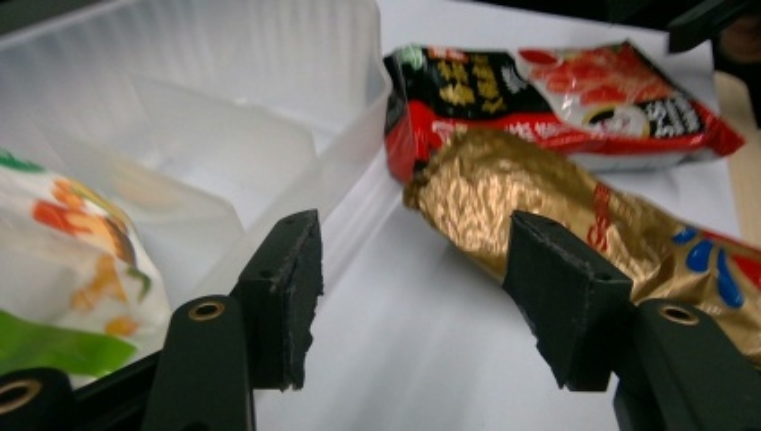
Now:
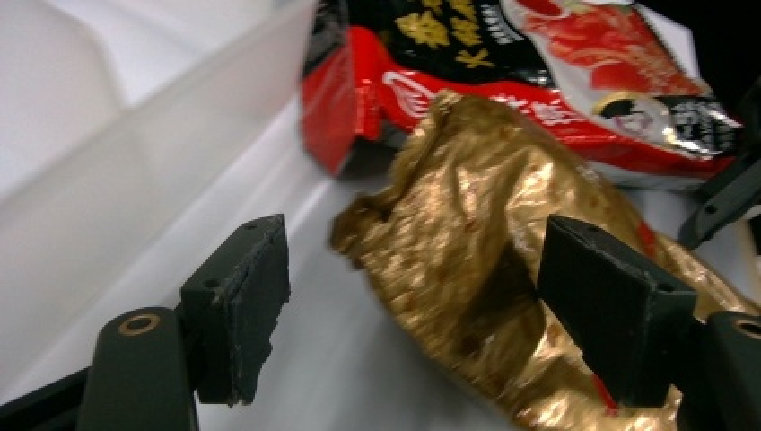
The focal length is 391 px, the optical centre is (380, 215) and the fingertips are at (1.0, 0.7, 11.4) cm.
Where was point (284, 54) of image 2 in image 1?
[375, 126]
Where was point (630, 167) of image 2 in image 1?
[610, 154]
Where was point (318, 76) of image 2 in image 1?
[395, 133]
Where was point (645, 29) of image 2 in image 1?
[635, 57]
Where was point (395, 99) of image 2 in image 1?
[439, 138]
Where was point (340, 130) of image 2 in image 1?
[407, 160]
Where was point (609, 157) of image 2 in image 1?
[591, 148]
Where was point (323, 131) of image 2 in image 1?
[399, 163]
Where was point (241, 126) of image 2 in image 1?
[353, 168]
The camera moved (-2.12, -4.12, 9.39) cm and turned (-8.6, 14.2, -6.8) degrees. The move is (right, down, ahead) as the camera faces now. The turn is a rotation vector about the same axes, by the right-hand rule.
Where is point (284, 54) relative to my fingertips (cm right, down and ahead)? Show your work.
In image 1: (375, 126)
Lens distortion: small
Without the rotation = (375, 126) rotated by (8.6, -14.2, 6.8) degrees = (288, 51)
Parallax in x = 288 - 284 = 4 px, too small to triangulate
Estimated depth ≈ 12.1 cm
Right of the camera = (x - centre x) * depth / focal length = (284 - 380) * 12.1 / 391 = -3.0 cm
Down from the camera = (y - centre y) * depth / focal length = (54 - 215) * 12.1 / 391 = -5.0 cm
Offset = (right, down, depth) - fingertips = (-3.0, -5.0, 12.1) - (1.0, 0.7, 11.4) = (-4.0, -5.7, 0.7) cm
Would closing now pinch that exact spot? no
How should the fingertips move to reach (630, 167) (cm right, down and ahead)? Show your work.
In image 1: (610, 154)
Lens distortion: small
Without the rotation = (610, 154) rotated by (8.6, -14.2, 6.8) degrees = (507, 122)
Parallax in x = 507 - 630 = -123 px
Pixels from centre = 507 - 380 = 127 px
Depth = (focal length * move right - pixels from centre * move ahead) / parallax = (391 * (-2.12) - 127 * 9.39) / (-123) = (-828.92 - 1192.53) / (-123) = -2021.45 / (-123) = 16.4 cm
Right of the camera = (x - centre x) * depth / focal length = (630 - 380) * 16.4 / 391 = 10.5 cm
Down from the camera = (y - centre y) * depth / focal length = (167 - 215) * 16.4 / 391 = -2.0 cm
Offset = (right, down, depth) - fingertips = (10.5, -2.0, 16.4) - (1.0, 0.7, 11.4) = (9.5, -2.7, 5.0) cm
Would closing now pinch that exact spot? no
